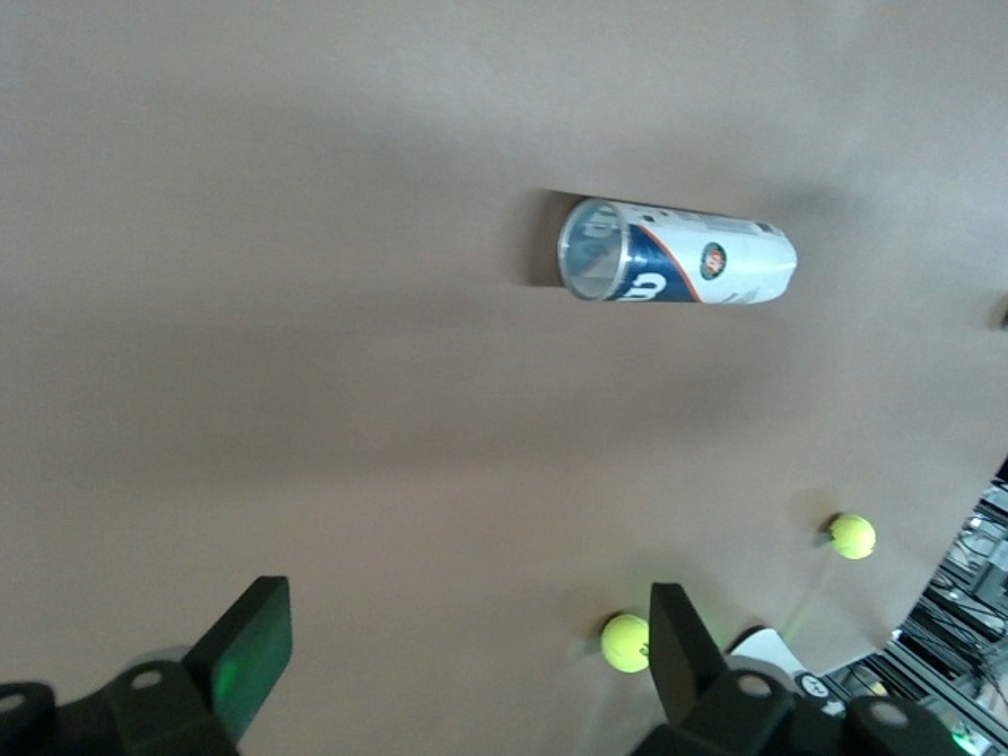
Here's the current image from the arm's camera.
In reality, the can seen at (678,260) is 7.0 centimeters wide.
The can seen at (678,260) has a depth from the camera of 45.6 centimeters.
